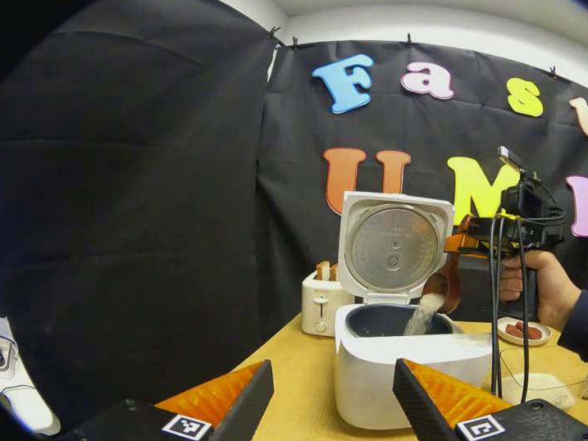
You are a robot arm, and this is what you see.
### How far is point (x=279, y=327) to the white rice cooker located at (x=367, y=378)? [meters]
0.769 m

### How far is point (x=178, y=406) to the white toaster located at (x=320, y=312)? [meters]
0.548 m

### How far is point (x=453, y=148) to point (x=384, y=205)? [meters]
0.580 m

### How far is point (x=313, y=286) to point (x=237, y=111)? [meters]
0.711 m

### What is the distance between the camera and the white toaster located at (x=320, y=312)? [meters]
0.587 m

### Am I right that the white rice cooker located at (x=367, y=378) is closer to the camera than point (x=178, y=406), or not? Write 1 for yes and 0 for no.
0

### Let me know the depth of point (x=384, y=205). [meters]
0.451 m

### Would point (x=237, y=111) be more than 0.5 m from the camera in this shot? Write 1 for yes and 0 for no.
1

